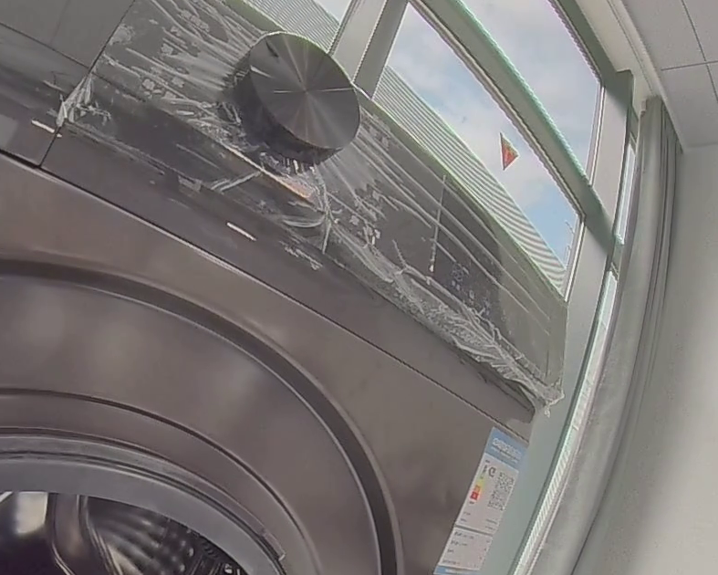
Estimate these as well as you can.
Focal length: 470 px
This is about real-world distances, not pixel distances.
The distance of point column 372, row 259 from point column 259, row 444 is about 10.5 cm.
Of the two, point column 449, row 521 and point column 372, row 259, the one nearest the camera is point column 372, row 259.
Relative to the camera, point column 572, row 131 sits at a depth of 216.1 cm.
Comparing how far point column 469, row 141 and point column 259, row 444 are from the camera, the nearer is point column 259, row 444.
In this image, the depth of point column 410, row 558 is roughly 27.6 cm.
Point column 431, row 191 lies at roughly 27.9 cm from the camera.
